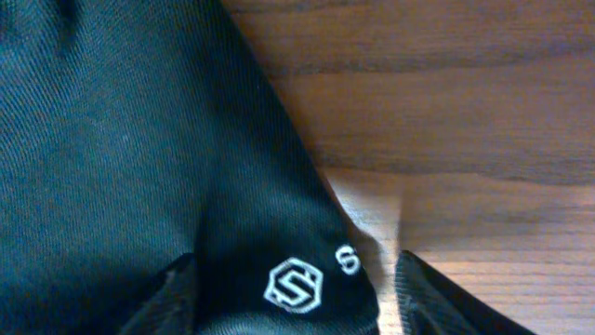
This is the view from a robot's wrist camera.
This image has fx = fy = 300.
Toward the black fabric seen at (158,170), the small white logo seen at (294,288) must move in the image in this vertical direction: up.
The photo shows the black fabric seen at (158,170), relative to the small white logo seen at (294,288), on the left.
